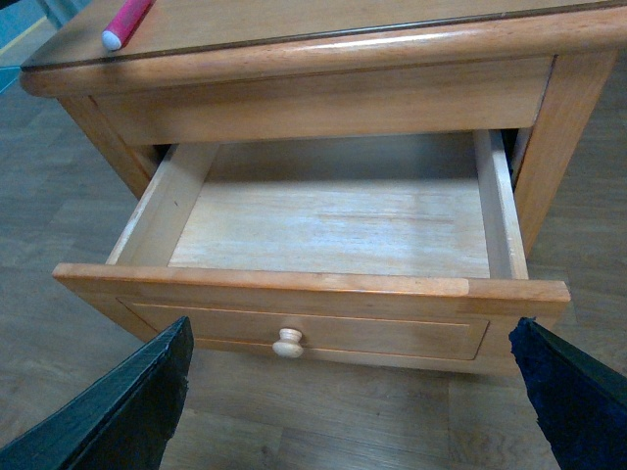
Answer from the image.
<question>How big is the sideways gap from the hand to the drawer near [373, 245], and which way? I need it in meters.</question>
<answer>0.052 metres to the right</answer>
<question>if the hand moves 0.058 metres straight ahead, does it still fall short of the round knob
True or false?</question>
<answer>true</answer>
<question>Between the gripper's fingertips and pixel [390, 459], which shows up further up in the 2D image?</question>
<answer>the gripper's fingertips</answer>
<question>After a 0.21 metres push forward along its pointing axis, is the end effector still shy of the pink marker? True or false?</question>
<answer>true</answer>
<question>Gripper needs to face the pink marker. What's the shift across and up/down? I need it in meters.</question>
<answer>0.168 metres to the left; 0.069 metres up</answer>
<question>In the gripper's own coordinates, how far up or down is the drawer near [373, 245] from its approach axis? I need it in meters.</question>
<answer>0.136 metres down</answer>
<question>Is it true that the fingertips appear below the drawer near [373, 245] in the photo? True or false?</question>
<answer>true</answer>
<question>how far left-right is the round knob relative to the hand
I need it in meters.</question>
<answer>0.028 metres to the left</answer>
